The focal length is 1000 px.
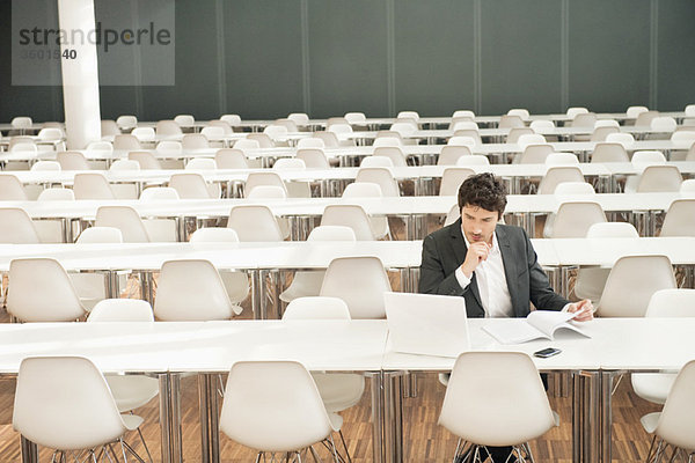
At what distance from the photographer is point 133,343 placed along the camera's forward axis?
420 cm

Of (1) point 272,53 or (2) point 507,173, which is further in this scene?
(1) point 272,53

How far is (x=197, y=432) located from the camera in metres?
5.22

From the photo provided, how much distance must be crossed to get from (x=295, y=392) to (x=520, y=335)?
1004 mm

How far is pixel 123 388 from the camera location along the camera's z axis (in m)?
4.50

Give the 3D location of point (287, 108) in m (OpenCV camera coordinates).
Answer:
(-1.04, -2.16, 17.44)

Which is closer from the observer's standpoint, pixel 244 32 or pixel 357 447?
pixel 357 447

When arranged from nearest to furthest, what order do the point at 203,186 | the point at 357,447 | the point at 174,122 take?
1. the point at 357,447
2. the point at 203,186
3. the point at 174,122

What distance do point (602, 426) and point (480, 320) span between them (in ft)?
2.34

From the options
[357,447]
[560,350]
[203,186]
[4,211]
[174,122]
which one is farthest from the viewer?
[174,122]

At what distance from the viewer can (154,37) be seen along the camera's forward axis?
58.0 feet

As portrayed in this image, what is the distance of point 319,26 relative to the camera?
56.3 ft

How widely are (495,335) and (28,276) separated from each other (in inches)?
114

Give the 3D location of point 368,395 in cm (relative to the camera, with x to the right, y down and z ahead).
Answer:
(12, 93, 568)

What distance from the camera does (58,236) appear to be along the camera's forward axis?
312 inches

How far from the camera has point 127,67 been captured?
57.3 feet

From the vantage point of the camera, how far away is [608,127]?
478 inches

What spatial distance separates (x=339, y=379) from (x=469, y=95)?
1312cm

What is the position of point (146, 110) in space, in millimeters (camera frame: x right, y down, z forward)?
(-3574, -2153, 17734)

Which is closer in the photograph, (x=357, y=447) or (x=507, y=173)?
(x=357, y=447)

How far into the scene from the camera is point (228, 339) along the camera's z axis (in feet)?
13.8

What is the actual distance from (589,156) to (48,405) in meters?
9.15

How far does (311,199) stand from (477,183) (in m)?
3.82
